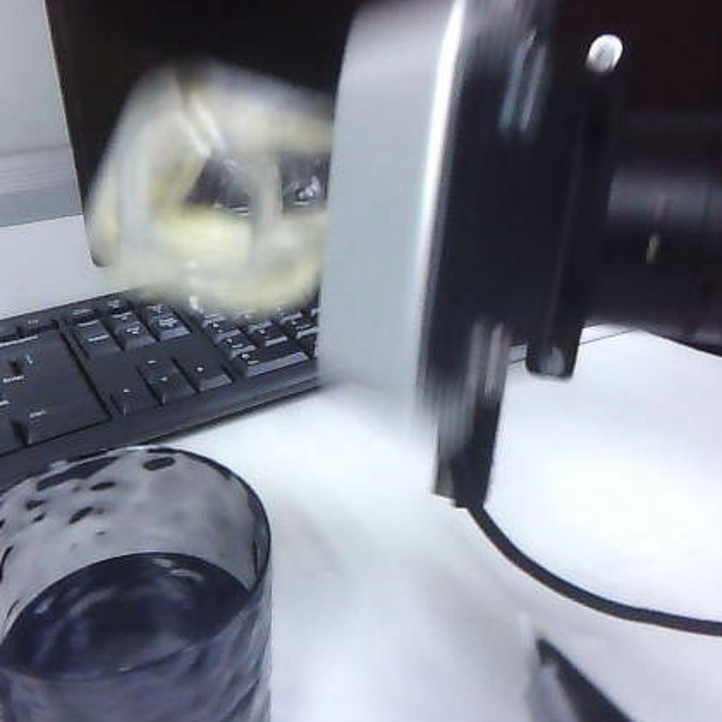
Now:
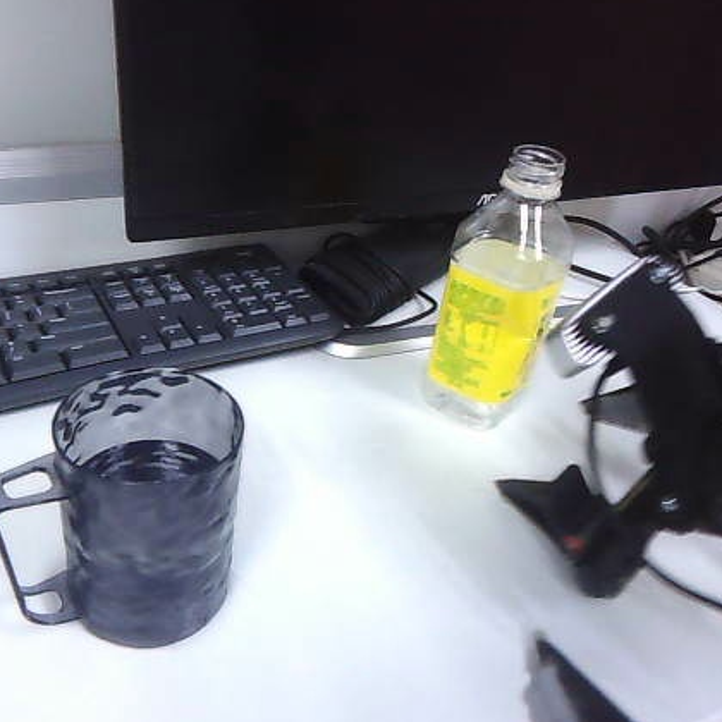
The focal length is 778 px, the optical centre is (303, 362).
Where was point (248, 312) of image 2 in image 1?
[262, 342]
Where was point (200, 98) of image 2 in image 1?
[168, 62]
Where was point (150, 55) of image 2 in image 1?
[92, 5]
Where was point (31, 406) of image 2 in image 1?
out of view
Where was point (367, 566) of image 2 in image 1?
[476, 708]
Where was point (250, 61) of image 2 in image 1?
[230, 3]
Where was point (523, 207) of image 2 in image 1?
hidden
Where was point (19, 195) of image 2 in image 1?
out of view
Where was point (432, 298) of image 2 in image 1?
hidden
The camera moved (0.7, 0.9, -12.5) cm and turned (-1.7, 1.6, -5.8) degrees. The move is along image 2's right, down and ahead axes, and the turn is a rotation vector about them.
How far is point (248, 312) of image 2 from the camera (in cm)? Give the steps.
In image 1: (262, 342)
Lens distortion: small
Corrected for the turn = (262, 342) rotated by (1.7, -1.6, 5.8) degrees = (244, 314)
Disparity in x = 244 - 248 = -4 px, too small to triangulate
Depth ~ 53.2 cm
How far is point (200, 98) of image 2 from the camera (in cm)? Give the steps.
In image 1: (168, 62)
Lens distortion: small
Corrected for the turn = (168, 62) rotated by (1.7, -1.6, 5.8) degrees = (177, 20)
Disparity in y = 20 - 98 = -78 px
Pixels from centre = 20 - 362 = -342 px
Depth = (focal length * move down - pixels from centre * move ahead) / disparity = (778 * 0.9 - (-342) * (-12.5)) / (-78) = (700.2 - 4275) / (-78) = -3574.8 / (-78) = 45.8 cm
